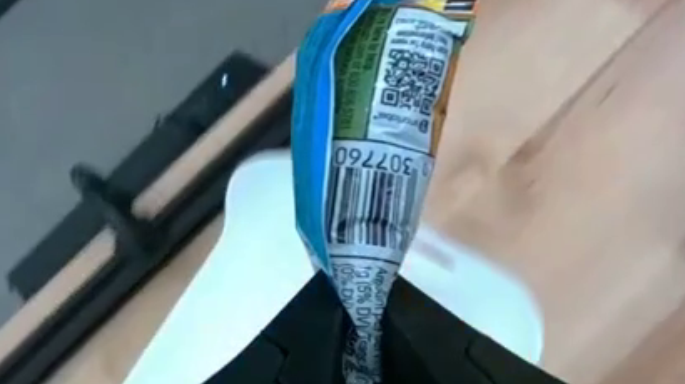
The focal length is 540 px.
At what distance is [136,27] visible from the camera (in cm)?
135.8

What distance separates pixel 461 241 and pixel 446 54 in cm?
20.6

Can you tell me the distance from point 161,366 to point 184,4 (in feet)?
4.25

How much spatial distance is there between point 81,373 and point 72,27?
134.8cm

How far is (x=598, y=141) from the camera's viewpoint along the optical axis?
29.1cm

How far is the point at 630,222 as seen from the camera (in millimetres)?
276

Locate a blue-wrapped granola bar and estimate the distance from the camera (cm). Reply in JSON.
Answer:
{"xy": [370, 127], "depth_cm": 8.6}

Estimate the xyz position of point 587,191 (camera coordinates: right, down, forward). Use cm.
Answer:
(12.4, 0.0, 28.4)

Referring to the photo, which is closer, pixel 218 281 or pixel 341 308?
pixel 341 308

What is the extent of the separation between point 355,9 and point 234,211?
6.32 inches

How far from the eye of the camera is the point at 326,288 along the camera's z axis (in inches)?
3.52

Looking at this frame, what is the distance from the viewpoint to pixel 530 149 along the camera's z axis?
0.970 feet

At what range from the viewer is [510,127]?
30.0cm

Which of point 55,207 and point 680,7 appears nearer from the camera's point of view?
point 680,7

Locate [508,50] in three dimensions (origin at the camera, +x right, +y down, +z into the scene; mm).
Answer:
(94, -80, 314)

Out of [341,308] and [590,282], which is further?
[590,282]

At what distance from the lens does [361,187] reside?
0.09m

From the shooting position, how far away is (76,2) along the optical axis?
1412 mm
